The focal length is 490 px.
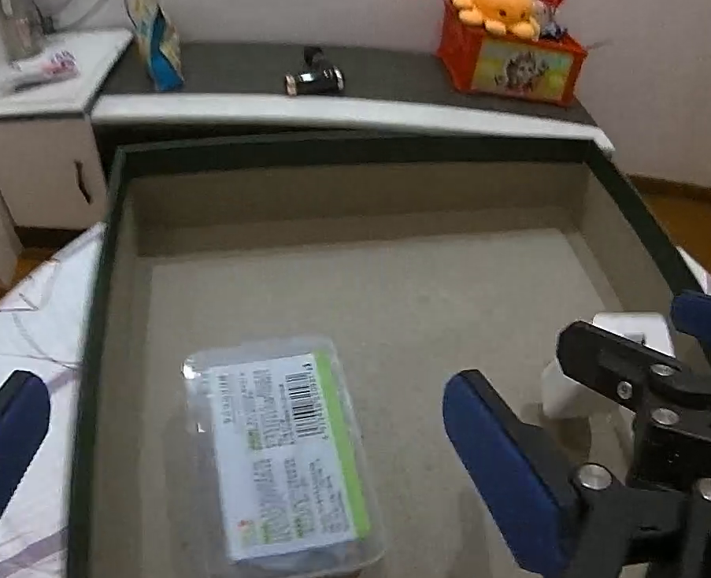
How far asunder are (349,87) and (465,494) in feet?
3.072

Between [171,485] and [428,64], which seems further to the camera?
[428,64]

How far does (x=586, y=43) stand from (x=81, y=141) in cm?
135.2

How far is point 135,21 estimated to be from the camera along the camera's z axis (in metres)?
0.933

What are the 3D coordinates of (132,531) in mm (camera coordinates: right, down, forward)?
(-73, 90, 145)

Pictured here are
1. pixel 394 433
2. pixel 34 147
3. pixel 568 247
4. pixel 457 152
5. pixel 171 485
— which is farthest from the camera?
pixel 34 147

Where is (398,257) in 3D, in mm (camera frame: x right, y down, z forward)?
(24, -16, 262)

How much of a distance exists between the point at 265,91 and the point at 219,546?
3.071ft

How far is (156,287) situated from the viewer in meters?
0.224

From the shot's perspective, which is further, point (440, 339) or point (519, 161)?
point (519, 161)

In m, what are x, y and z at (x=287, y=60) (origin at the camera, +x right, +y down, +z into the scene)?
(-0.140, -0.524, 1.023)

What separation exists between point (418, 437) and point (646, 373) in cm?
10.4

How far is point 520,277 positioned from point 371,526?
16.8cm

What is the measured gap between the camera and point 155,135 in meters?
0.866

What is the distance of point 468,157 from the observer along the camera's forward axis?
26.0cm

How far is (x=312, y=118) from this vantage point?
0.878 meters

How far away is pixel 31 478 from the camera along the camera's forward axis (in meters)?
0.157

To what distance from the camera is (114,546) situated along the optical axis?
129 mm

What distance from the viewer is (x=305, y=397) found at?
169mm

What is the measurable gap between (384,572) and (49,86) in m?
1.054

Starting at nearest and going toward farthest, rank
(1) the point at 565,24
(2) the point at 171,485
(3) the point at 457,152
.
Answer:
(2) the point at 171,485 → (3) the point at 457,152 → (1) the point at 565,24

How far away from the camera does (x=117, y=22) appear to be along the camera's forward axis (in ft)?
3.188

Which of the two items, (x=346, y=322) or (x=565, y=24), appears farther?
(x=565, y=24)
